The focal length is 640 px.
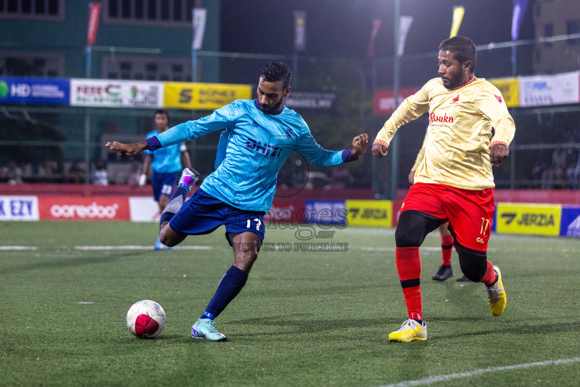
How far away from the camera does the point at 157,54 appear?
2741 cm

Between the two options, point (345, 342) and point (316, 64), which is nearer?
point (345, 342)

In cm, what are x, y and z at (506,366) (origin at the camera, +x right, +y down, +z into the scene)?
(136, 108, 400)

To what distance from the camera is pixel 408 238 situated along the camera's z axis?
4.83m

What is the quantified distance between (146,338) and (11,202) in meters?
16.8

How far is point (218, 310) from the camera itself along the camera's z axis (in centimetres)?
476

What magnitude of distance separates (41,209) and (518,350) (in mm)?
17981

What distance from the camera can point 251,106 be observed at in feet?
16.2

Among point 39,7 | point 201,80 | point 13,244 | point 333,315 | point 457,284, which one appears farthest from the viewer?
point 39,7

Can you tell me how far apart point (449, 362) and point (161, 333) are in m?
2.15

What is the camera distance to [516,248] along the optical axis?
12.7 metres

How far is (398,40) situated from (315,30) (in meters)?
27.5

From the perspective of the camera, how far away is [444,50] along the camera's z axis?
16.4ft

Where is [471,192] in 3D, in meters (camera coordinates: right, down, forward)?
(1.42, -0.01, 4.98)

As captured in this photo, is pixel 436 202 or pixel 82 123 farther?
pixel 82 123

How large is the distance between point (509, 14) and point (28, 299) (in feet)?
136

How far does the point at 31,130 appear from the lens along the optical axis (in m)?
27.7

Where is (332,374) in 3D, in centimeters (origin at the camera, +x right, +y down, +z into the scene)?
(25, 108, 381)

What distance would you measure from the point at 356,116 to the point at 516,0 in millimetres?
20835

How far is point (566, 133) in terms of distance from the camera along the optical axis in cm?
2048

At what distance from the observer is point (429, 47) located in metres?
45.2

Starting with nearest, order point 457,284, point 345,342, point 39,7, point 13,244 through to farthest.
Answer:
1. point 345,342
2. point 457,284
3. point 13,244
4. point 39,7

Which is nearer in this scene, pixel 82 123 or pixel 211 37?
pixel 82 123
